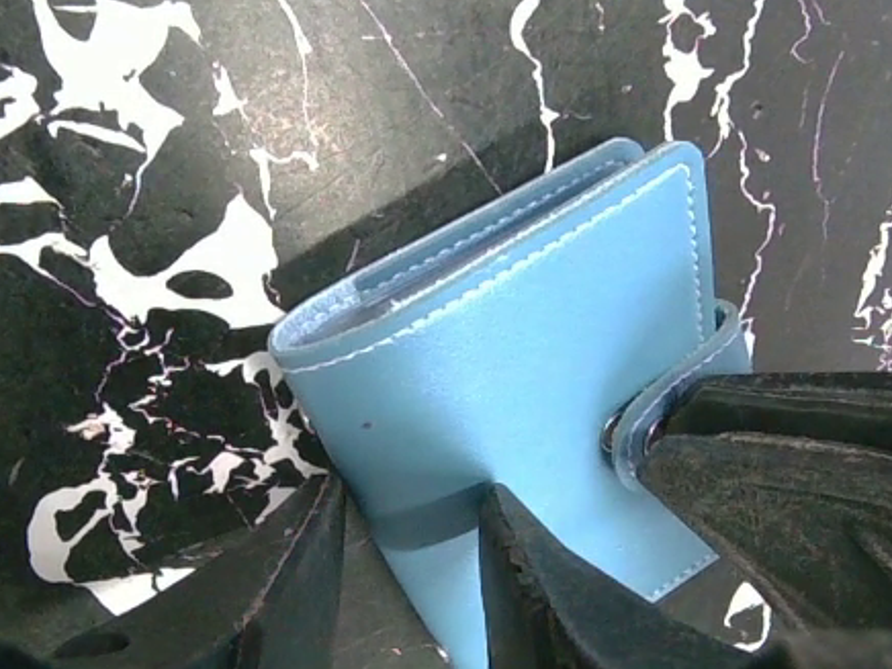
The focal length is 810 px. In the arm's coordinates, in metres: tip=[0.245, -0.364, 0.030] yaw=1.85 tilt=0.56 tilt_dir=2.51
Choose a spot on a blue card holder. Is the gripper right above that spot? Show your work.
Blue card holder: pixel (512, 350)
Where the gripper would land: (409, 494)
Error right in the picture: about 0.016 m
Error up in the picture: about 0.031 m
Picture right, in the arm's axes = (cos(yaw), sin(yaw)) = (cos(1.85), sin(1.85)) = (-0.276, 0.961)
Picture up, in the arm's axes = (-sin(yaw), cos(yaw)) = (-0.961, -0.276)
Move = error right * picture right + error up * picture up = 0.016 * (-0.276, 0.961) + 0.031 * (-0.961, -0.276) = (-0.034, 0.007) m
Target = tip + move = (0.245, -0.364) + (-0.034, 0.007) = (0.211, -0.357) m
Distance to move = sqrt((-0.034)^2 + 0.007^2) = 0.035 m
Lined up (within 0.02 m)? 0.035 >= 0.02, so no
